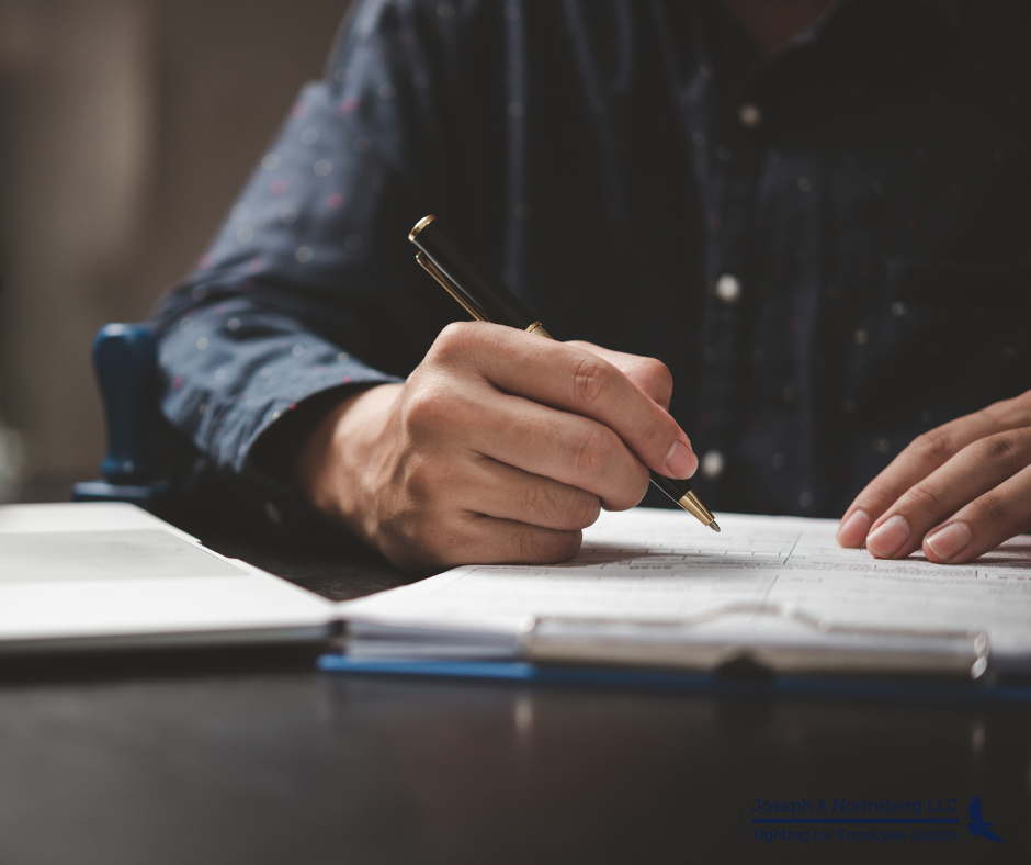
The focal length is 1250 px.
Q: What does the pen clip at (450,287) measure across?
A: approx. 0.4 centimeters
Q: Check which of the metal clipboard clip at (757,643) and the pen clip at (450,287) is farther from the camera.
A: the pen clip
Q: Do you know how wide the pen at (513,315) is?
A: approx. 0.9 centimeters
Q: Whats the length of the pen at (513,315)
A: approx. 13.7 centimeters
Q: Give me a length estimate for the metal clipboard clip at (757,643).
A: approx. 10.4 centimeters
